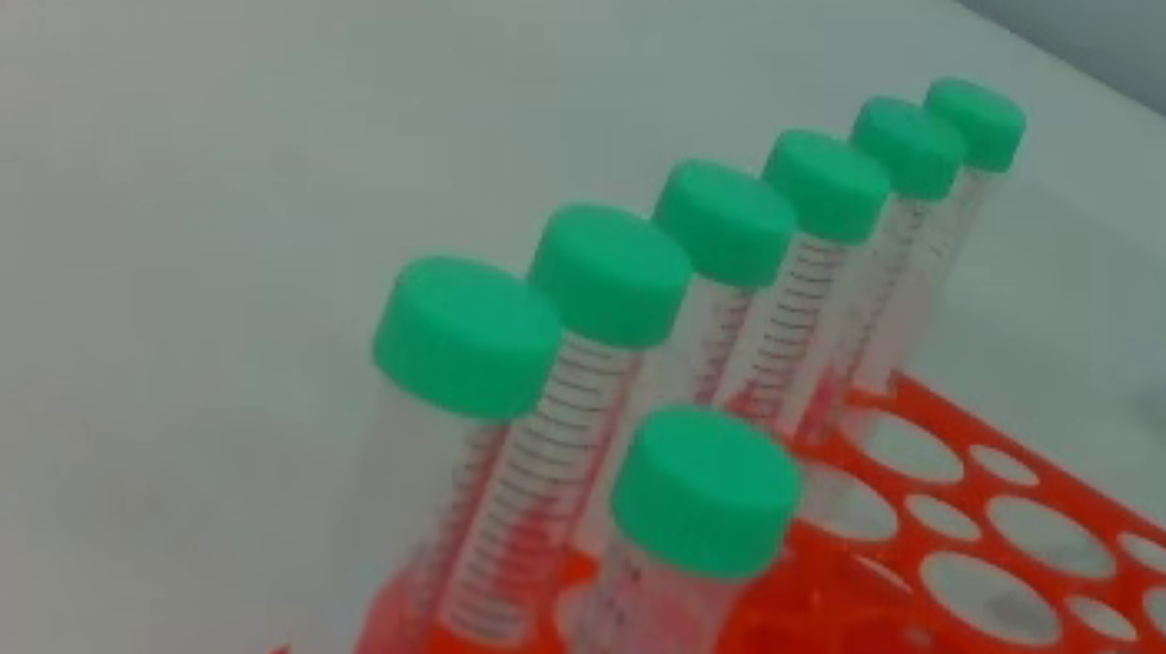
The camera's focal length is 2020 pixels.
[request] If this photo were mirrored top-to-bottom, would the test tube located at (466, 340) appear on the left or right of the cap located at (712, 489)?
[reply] left
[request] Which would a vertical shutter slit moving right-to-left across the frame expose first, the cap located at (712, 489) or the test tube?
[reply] the cap
